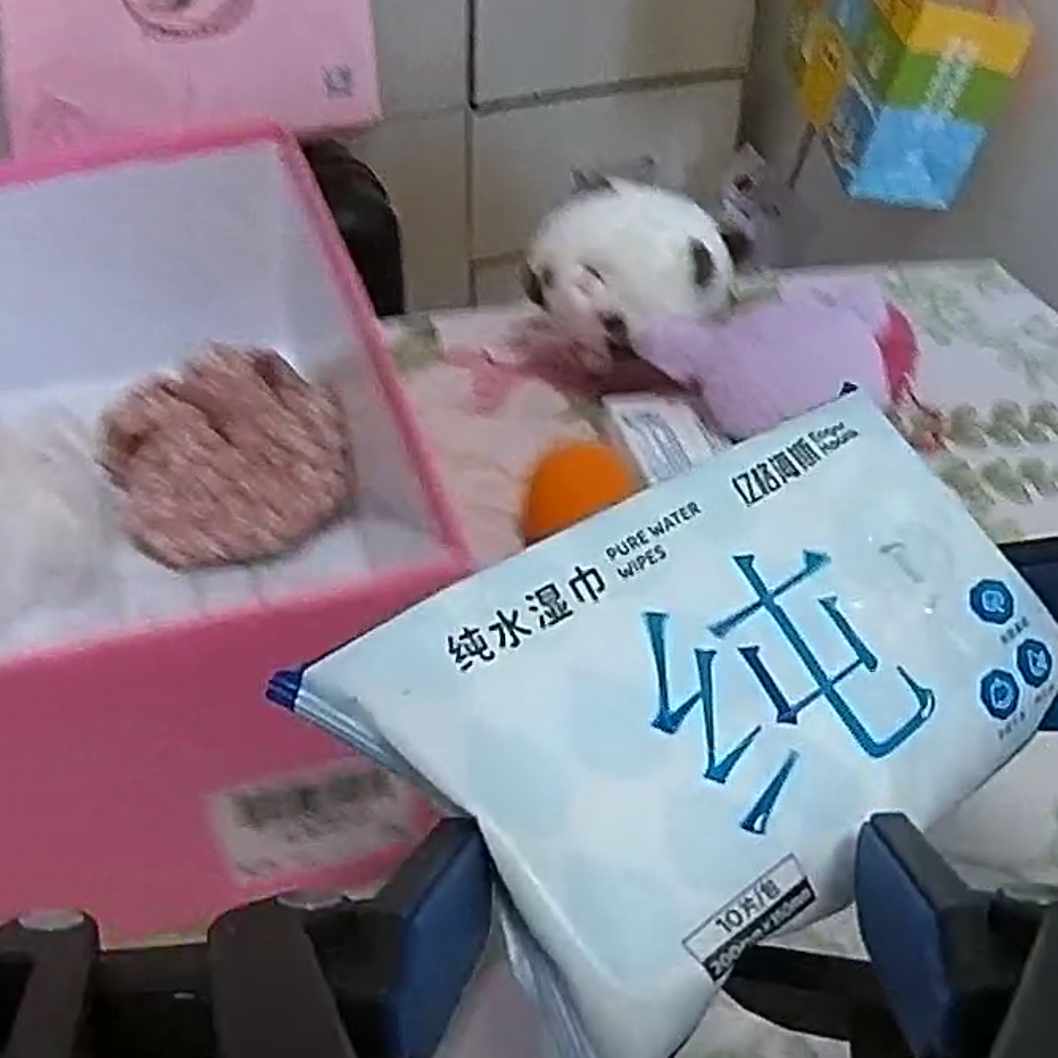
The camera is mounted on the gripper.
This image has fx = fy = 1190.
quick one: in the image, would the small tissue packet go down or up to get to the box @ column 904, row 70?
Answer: up
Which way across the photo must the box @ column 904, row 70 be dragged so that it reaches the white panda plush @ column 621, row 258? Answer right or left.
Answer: left
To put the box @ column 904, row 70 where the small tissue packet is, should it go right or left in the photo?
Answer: left
